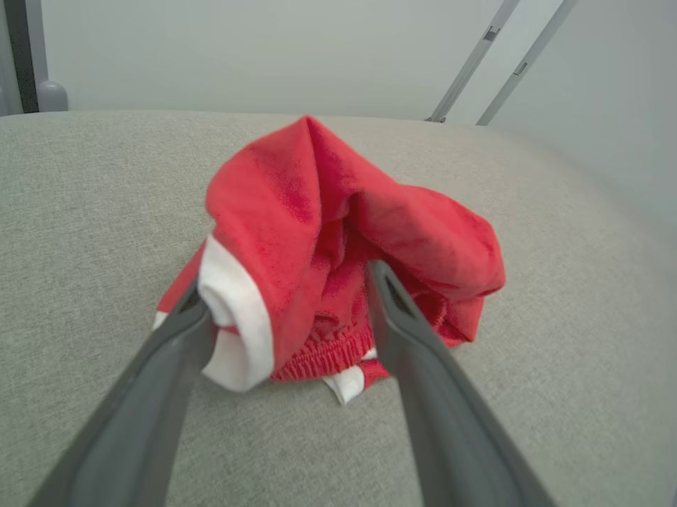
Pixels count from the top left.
Distance of the grey sofa near x=25, y=282 from the lens?
0.16 m
How far away from the viewer does point x=149, y=22 sit?
0.49 m
Which is closer: point x=230, y=61, point x=452, y=97?
Point x=230, y=61
distance camera point x=307, y=423
0.16 m
hey which is further back, point x=77, y=405 or point x=625, y=215
Point x=625, y=215
In three-dimensional space, how far apart are the grey sofa near x=25, y=282 and point x=77, y=405?
0.08 m
Compute the depth of point x=26, y=360 in camera coordinates.
0.14 m
Estimate the true distance between point x=307, y=423 and point x=625, y=215.
0.70 m
